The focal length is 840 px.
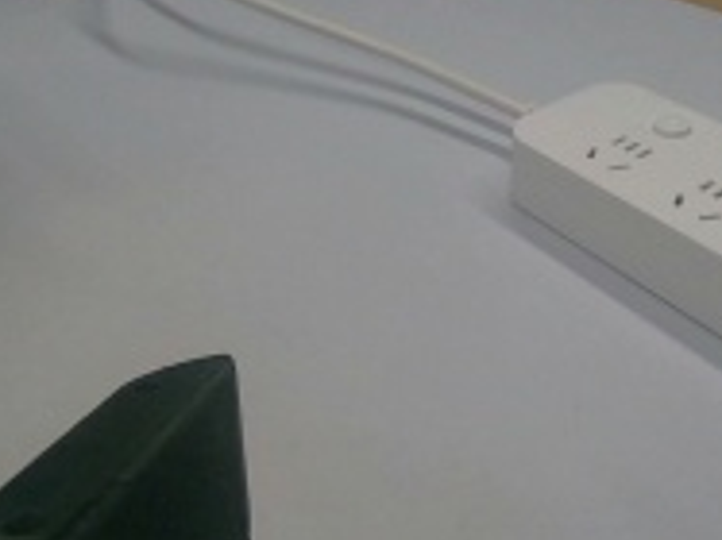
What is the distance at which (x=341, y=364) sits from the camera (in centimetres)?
27.7

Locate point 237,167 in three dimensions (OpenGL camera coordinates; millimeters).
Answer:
(-52, 44, -383)

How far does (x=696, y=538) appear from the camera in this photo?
0.678 feet

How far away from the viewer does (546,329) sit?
278 millimetres

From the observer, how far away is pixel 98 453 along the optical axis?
0.248 ft

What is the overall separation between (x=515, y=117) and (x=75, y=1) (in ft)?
1.07

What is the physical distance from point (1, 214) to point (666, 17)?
1.171ft

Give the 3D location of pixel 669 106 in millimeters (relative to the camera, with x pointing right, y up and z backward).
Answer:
(123, 66, -326)

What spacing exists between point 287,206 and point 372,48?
103 mm

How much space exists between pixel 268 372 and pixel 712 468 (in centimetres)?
14.2

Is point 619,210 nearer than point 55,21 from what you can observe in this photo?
Yes

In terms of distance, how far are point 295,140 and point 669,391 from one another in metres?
0.21

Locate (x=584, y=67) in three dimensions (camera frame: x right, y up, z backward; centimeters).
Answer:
(11.6, 10.4, -42.9)

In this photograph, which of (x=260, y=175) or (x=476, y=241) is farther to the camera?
(x=260, y=175)

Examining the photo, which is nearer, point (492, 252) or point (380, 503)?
point (380, 503)

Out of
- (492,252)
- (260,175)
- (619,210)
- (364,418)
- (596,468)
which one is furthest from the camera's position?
(260,175)

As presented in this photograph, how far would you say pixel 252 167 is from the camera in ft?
1.25

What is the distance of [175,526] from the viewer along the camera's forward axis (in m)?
0.08

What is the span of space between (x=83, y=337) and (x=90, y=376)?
0.83 inches

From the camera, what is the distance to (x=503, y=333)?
0.917ft

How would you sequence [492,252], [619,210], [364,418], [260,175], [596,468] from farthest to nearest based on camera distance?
[260,175] → [492,252] → [619,210] → [364,418] → [596,468]

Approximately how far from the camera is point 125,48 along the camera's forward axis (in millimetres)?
498

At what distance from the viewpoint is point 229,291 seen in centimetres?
31.5
